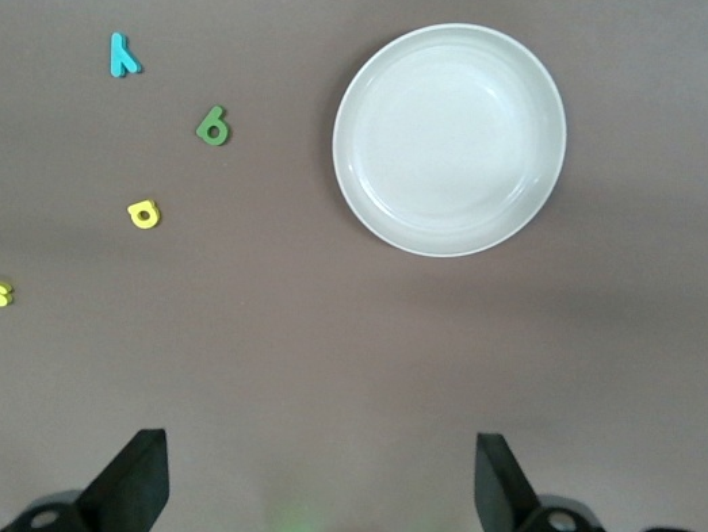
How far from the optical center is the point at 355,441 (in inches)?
23.37

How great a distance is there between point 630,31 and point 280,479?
579 mm

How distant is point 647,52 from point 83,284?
0.565m

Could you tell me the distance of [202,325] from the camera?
541 millimetres

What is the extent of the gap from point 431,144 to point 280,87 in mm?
140

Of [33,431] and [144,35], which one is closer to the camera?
[144,35]

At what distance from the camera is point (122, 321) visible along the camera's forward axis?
0.542m

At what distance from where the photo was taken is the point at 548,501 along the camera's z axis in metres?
0.617

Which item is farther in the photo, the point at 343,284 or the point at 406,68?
the point at 343,284

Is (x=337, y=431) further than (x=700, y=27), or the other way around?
(x=337, y=431)

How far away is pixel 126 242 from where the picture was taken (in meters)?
0.509

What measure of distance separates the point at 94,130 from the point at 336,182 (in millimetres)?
222

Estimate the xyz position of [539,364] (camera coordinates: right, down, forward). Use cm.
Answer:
(19.5, 10.4, 54.9)

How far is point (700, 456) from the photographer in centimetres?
59.0

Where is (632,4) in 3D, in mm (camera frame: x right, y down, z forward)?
(229, -215, 418)

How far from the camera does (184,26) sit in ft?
1.420

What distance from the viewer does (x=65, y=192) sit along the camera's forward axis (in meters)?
0.490

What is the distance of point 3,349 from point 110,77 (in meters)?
0.318

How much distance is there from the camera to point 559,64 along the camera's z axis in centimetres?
43.7

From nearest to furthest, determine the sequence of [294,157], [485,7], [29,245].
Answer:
[485,7]
[294,157]
[29,245]

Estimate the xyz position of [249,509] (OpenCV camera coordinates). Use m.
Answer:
(-0.126, 0.294, 0.637)

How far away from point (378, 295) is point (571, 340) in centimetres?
20.6

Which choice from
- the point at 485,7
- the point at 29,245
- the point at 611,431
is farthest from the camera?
the point at 611,431
